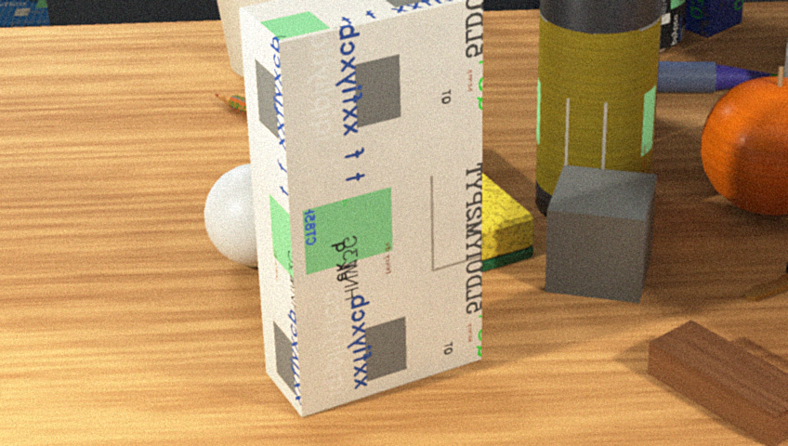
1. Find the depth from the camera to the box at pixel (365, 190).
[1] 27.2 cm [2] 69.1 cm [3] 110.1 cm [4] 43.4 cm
2
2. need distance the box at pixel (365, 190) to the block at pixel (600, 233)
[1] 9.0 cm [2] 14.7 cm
2
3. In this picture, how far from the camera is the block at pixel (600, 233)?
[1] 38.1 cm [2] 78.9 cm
2
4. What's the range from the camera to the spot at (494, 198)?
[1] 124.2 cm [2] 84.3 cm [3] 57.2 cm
2
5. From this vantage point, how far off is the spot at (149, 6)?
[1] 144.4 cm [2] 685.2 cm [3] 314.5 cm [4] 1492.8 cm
1
